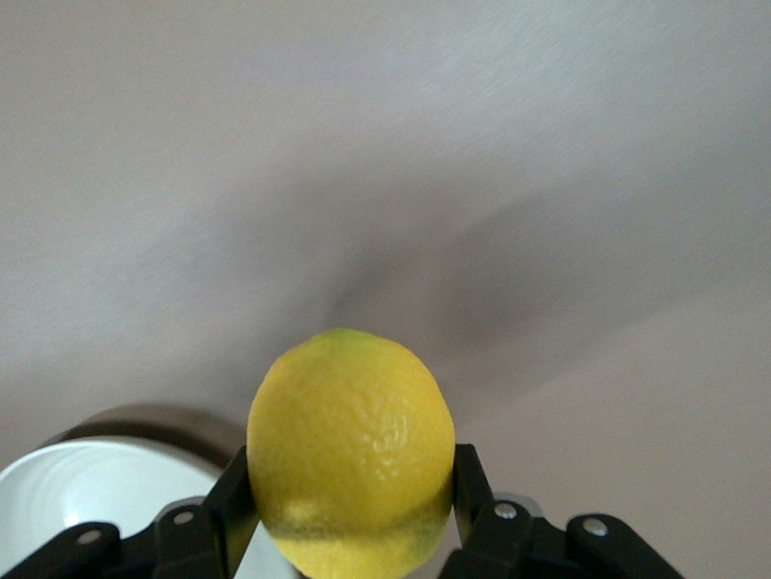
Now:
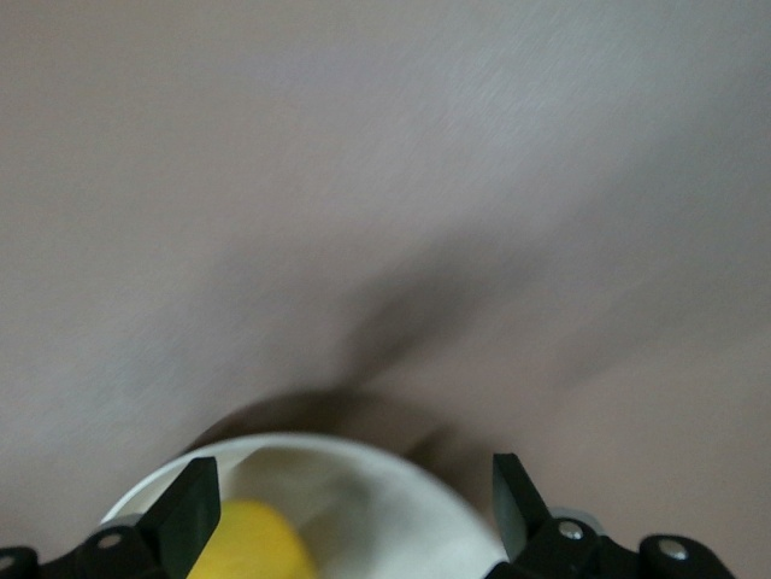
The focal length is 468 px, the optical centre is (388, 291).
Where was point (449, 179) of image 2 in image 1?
[251, 275]
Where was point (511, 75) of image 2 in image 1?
[303, 207]
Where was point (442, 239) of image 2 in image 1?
[243, 317]
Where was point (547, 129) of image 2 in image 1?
[328, 254]
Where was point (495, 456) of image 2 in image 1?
on the gripper
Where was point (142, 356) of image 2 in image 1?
[21, 351]
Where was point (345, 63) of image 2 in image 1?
[176, 171]
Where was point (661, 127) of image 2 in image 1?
[416, 270]
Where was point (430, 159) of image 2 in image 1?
[238, 257]
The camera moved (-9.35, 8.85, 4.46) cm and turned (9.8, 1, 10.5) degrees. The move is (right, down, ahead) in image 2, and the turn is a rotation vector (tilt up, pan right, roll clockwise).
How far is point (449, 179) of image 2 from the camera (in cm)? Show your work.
In image 1: (251, 275)
Lens distortion: small
With the camera's turn undone = (251, 275) rotated by (-9.8, -1, -10.5) degrees = (247, 382)
Shift in y = 382 − 179 = 203 px
Pixels from centre = 382 − 291 = 91 px
Depth = (focal length × move down − pixels from centre × move ahead) / shift = (468 × 8.85 − 91 × 4.46) / 203 = (4141.8 − 405.86) / 203 = 3735.94 / 203 = 18.4 cm
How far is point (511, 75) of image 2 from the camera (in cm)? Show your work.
In image 1: (303, 207)
Lens distortion: small
With the camera's turn undone = (303, 207) rotated by (-9.8, -1, -10.5) degrees = (289, 305)
Shift in y = 305 − 75 = 230 px
Pixels from centre = 305 − 291 = 14 px
Depth = (focal length × move down − pixels from centre × move ahead) / shift = (468 × 8.85 − 14 × 4.46) / 230 = (4141.8 − 62.44) / 230 = 4079.36 / 230 = 17.7 cm
